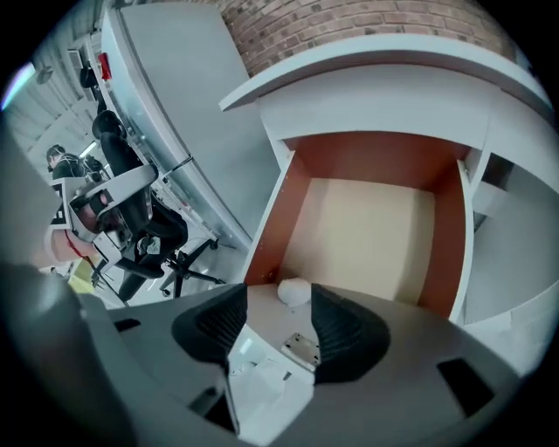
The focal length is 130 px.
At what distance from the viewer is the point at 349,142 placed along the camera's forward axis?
17.5 centimetres

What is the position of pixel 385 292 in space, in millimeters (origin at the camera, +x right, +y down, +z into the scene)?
(182, 121, 174)

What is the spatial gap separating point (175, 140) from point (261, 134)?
44.8cm

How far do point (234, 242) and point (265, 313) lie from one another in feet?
2.380

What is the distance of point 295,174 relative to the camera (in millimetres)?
260

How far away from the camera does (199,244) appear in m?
1.173

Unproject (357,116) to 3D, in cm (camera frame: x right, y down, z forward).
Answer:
(9.3, -12.5, 11.7)

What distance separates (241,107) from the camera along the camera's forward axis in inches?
19.88

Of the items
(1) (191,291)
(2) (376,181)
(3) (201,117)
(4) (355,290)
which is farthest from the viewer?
(1) (191,291)

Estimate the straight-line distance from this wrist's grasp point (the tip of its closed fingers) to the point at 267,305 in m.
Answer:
0.104

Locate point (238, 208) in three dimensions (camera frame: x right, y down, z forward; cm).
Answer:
(-19.9, -7.0, 64.2)

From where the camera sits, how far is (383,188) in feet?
0.723

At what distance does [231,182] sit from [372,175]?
54.3 cm

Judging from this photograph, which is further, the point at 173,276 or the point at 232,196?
the point at 173,276

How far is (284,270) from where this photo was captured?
0.285 meters

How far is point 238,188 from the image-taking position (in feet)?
2.020

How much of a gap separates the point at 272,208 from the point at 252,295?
14.7 centimetres

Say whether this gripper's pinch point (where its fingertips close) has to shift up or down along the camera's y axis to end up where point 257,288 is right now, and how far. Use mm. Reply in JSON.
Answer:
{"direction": "down", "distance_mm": 67}

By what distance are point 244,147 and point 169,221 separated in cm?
57.5

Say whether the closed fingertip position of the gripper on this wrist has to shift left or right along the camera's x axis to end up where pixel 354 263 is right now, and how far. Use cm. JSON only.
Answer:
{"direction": "right", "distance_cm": 14.5}

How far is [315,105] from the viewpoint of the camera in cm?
13.2

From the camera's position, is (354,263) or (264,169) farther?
(264,169)

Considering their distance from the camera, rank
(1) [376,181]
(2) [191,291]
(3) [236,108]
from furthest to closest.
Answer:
(2) [191,291] → (3) [236,108] → (1) [376,181]

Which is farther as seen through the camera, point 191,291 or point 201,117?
point 191,291

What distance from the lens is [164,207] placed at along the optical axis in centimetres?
62.9

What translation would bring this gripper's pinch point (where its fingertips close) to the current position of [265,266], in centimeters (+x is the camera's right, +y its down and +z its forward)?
(-1.8, 3.3, 14.2)

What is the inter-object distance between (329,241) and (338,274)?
0.066 meters
